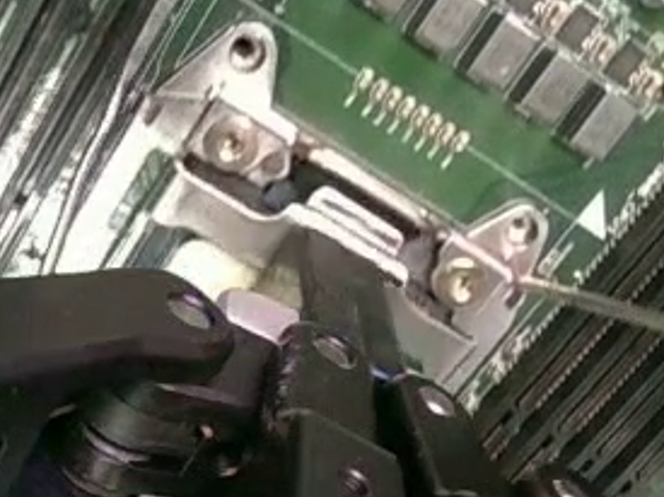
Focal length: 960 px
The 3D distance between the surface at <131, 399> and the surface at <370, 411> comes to 3.1 cm.
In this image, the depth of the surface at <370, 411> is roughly 12.0 cm.
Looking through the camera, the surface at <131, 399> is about 10.6 cm away.
